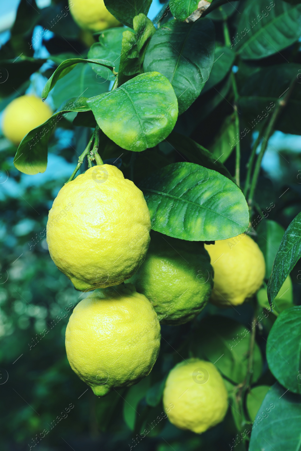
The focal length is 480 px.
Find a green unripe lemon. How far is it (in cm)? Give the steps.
Position in the image: (175, 277)
Endpoints: (167, 236), (183, 323)
Span in pixels = sqrt((183 - 167)^2 + (323 - 236)^2) = 88 px
Actual span ≈ 6.7 cm
Depth = focal length * actual span / span in pixels = 480 * 6.7 / 88 = 36.5 cm
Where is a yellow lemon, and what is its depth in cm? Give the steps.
Position in the image: (98, 228)
Endpoints: (90, 290), (107, 164)
Span in pixels = sqrt((107 - 90)^2 + (290 - 164)^2) = 127 px
Actual span ≈ 7.8 cm
Depth = focal length * actual span / span in pixels = 480 * 7.8 / 127 = 29.5 cm
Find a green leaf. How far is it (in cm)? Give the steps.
Position in the image: (194, 203)
Endpoints: (139, 186), (248, 219)
Span in pixels = sqrt((248 - 139)^2 + (219 - 186)^2) = 114 px
Actual span ≈ 7.7 cm
Depth = focal length * actual span / span in pixels = 480 * 7.7 / 114 = 32.4 cm
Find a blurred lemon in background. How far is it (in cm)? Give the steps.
Position in the image: (235, 269)
Endpoints: (231, 304), (242, 233)
Span in pixels = sqrt((242 - 231)^2 + (304 - 233)^2) = 72 px
Actual span ≈ 6.7 cm
Depth = focal length * actual span / span in pixels = 480 * 6.7 / 72 = 44.7 cm
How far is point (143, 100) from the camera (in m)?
0.30
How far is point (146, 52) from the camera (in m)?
0.37
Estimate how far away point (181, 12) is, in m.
0.33
